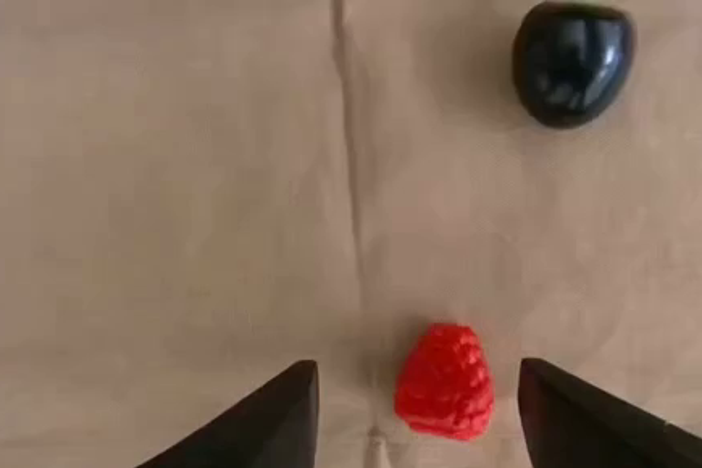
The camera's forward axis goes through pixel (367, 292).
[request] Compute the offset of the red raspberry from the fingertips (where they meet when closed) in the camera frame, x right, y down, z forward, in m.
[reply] (0.005, 0.005, 0.010)
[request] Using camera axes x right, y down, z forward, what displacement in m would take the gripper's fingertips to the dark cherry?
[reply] (0.029, -0.069, -0.006)
